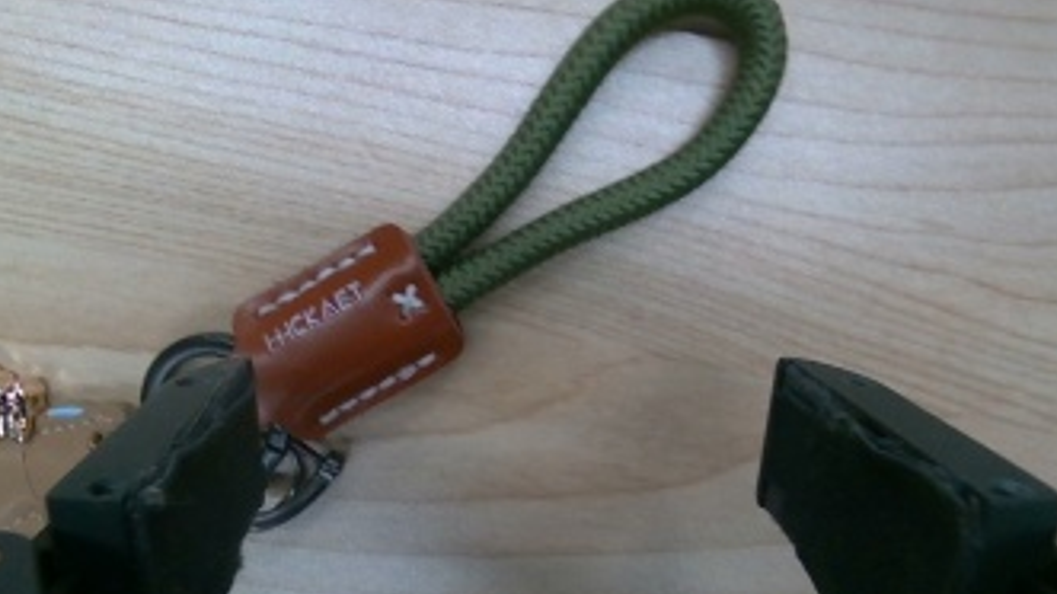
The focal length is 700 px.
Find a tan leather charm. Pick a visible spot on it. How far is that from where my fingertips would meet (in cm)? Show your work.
Where the fingertips would meet: at (509, 413), depth ≈ 11.2 cm
Tan leather charm: at (349, 330), depth ≈ 11.0 cm
Forward = object depth - fingertip depth = 11.0 - 11.2 = -0.2 cm
Right of the fingertips ≈ -2.5 cm
Down from the fingertips ≈ -1.3 cm
Straight-line distance = √(forward² + right² + down²) = √((-0.2)² + (-2.5)² + (-1.3)²) = 2.8 cm
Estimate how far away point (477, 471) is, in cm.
12.6
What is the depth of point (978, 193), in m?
0.11
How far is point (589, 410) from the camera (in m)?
0.12
